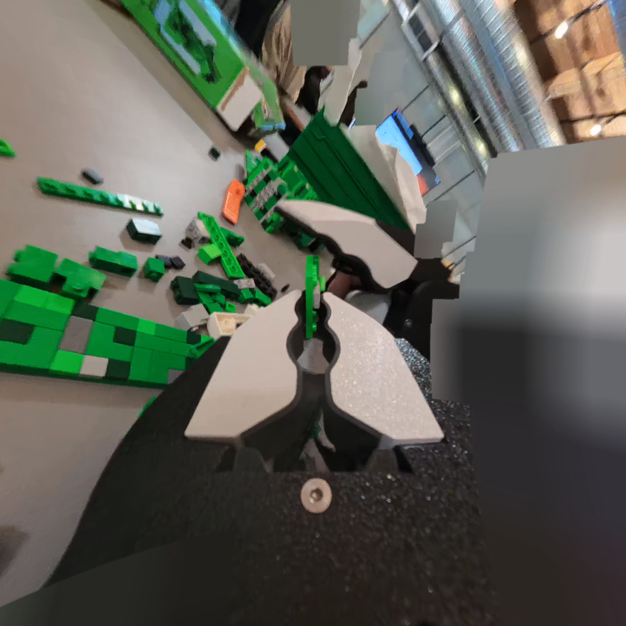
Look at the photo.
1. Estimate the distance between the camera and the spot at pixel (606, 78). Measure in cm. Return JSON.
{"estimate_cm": 286.6}
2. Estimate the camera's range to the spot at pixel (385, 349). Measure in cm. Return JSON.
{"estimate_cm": 9.0}
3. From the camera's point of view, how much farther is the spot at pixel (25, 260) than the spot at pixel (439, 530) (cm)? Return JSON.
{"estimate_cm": 5.8}
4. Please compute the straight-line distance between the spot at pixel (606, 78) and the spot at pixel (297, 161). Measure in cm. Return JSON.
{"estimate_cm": 464.3}
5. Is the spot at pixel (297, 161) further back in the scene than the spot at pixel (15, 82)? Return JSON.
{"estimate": true}
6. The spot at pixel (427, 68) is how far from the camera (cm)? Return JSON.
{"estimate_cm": 466.9}
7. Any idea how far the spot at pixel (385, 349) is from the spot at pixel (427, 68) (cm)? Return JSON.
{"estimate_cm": 663.3}
